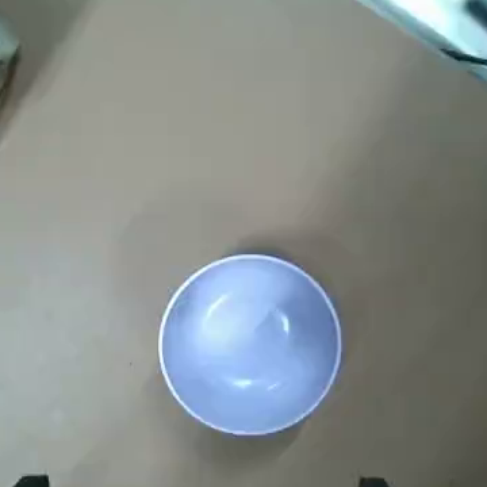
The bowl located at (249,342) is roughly one hundred forty millimetres across.
